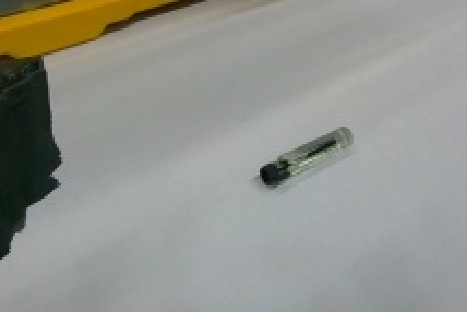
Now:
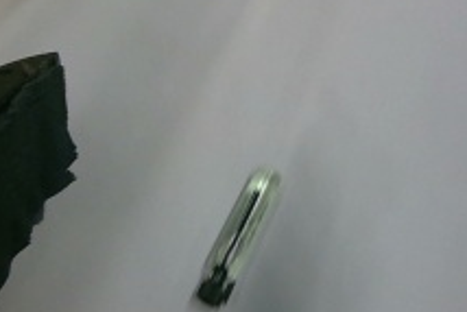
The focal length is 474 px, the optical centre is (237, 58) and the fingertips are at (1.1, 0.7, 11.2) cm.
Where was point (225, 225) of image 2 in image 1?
[301, 149]
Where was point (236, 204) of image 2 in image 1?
[316, 140]
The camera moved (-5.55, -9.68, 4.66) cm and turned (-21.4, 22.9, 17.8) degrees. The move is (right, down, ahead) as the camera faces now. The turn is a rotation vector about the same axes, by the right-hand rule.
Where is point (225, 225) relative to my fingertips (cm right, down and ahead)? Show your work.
Match in image 1: (301, 149)
Lens distortion: small
With the camera's turn undone = (301, 149) rotated by (21.4, -22.9, -17.8) degrees = (106, -24)
Disparity in y = -24 - 225 = -249 px
Pixels from centre = -24 - 58 = -82 px
Depth = (focal length · move down - pixels from centre · move ahead) / disparity = (474 · (-9.68) - (-82) · 4.66) / (-249) = (-4588.32 - (-382.12)) / (-249) = -4206.2 / (-249) = 16.9 cm
Right of the camera = (x - centre x) · depth / focal length = (225 - 237) · 16.9 / 474 = -0.4 cm
Down from the camera = (y - centre y) · depth / focal length = (225 - 58) · 16.9 / 474 = 6.0 cm
From the fingertips = (right, down, depth) - fingertips = (-0.4, 6.0, 16.9) - (1.1, 0.7, 11.2) = (-1.5, 5.3, 5.7) cm
Between the fingers? no
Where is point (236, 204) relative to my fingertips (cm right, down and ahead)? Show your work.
Match in image 1: (316, 140)
Lens distortion: small
With the camera's turn undone = (316, 140) rotated by (21.4, -22.9, -17.8) degrees = (118, -37)
Disparity in y = -37 - 204 = -241 px
Pixels from centre = -37 - 58 = -95 px
Depth = (focal length · move down - pixels from centre · move ahead) / disparity = (474 · (-9.68) - (-95) · 4.66) / (-241) = (-4588.32 - (-442.7)) / (-241) = -4145.62 / (-241) = 17.2 cm
Right of the camera = (x - centre x) · depth / focal length = (236 - 237) · 17.2 / 474 = 0.0 cm
Down from the camera = (y - centre y) · depth / focal length = (204 - 58) · 17.2 / 474 = 5.3 cm
From the fingertips = (right, down, depth) - fingertips = (0.0, 5.3, 17.2) - (1.1, 0.7, 11.2) = (-1.1, 4.6, 6.0) cm
Between the fingers? no
